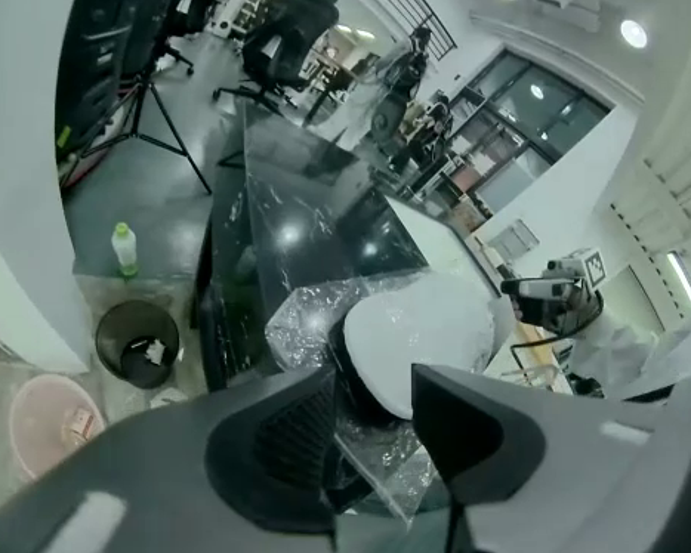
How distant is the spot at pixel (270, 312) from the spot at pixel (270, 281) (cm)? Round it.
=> About 2cm
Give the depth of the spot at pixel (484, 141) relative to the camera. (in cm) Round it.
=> About 423cm
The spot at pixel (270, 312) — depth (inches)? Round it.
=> About 6in
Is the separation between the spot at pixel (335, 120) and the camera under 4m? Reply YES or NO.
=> YES
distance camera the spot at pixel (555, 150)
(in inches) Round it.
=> About 122in
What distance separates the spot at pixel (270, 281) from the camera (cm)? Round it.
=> About 15cm
